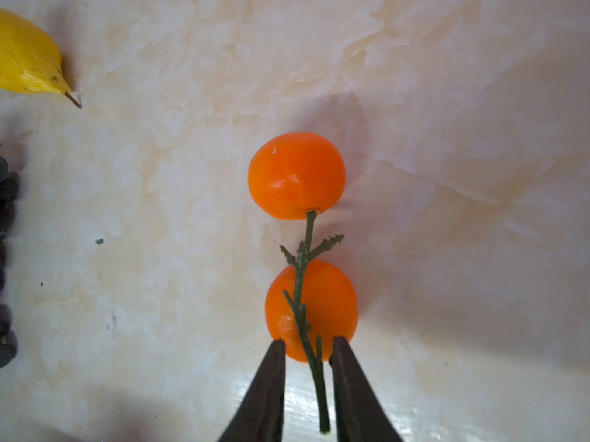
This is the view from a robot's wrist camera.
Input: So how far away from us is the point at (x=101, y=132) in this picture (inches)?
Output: Roughly 7.7 in.
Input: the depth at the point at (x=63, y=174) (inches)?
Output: Roughly 8.3 in.
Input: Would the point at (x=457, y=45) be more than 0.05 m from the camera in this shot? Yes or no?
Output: Yes.
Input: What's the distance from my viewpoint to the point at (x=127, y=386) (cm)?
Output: Roughly 18.3 cm.
